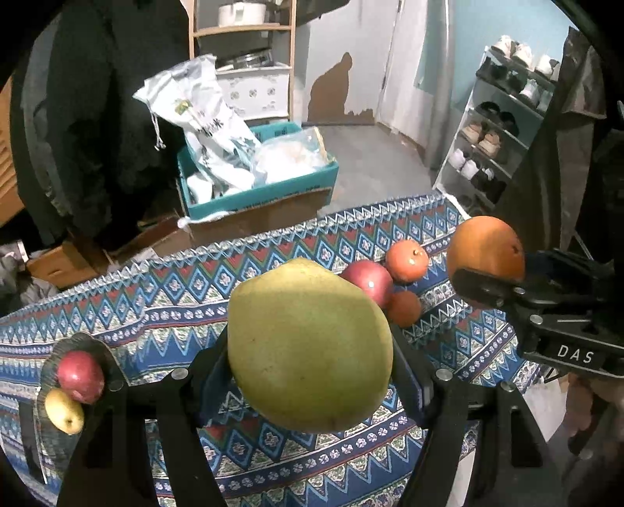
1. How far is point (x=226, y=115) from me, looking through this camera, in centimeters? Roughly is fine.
Roughly 49 centimeters.
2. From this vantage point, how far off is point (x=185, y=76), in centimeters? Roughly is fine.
Roughly 35 centimeters.
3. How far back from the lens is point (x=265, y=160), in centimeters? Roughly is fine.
Roughly 50 centimeters.
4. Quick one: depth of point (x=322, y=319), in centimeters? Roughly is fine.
Roughly 8 centimeters.
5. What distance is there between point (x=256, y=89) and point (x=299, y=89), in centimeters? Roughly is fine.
Roughly 45 centimeters.
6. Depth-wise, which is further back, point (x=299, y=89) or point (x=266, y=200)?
Point (x=299, y=89).
